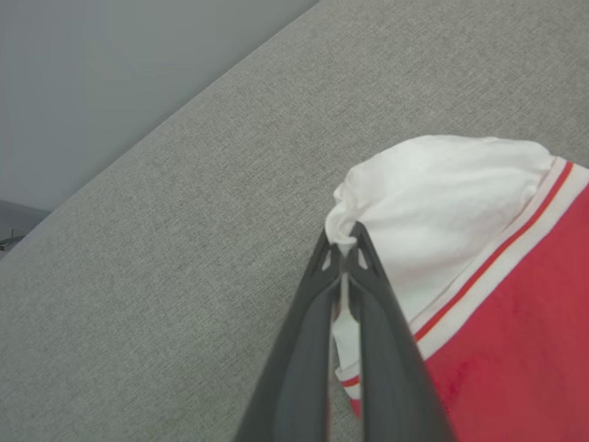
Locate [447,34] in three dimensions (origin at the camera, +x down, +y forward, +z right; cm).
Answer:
(-12.7, 18.4, 10.3)

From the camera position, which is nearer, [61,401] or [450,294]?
[450,294]

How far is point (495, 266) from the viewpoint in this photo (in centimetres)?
14.2

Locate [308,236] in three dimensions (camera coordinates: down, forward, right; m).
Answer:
(0.009, 0.176, 0.009)

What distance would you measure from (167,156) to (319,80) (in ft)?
0.400

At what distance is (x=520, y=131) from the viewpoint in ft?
0.513

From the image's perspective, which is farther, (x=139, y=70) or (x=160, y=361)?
(x=139, y=70)

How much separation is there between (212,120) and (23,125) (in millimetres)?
313

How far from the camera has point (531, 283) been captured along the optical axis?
0.138 metres

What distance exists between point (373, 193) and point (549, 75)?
0.492 ft

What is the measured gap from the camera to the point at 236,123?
0.703ft

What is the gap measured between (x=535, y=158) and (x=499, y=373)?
0.108 meters

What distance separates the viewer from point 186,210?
0.205 metres

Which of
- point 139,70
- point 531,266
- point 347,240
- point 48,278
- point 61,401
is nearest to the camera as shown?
point 347,240

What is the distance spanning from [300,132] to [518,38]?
6.12 inches

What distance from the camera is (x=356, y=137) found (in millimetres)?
183

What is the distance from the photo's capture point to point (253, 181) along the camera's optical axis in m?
0.196

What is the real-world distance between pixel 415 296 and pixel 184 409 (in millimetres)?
142

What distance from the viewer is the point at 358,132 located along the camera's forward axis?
0.184 metres

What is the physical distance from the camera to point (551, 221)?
0.137 meters

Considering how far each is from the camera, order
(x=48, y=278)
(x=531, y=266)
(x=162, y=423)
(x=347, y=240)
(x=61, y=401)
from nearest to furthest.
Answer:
1. (x=347, y=240)
2. (x=531, y=266)
3. (x=162, y=423)
4. (x=61, y=401)
5. (x=48, y=278)

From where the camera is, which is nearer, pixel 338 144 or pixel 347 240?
pixel 347 240

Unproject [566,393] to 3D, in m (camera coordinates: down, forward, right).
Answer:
(0.084, 0.126, 0.130)
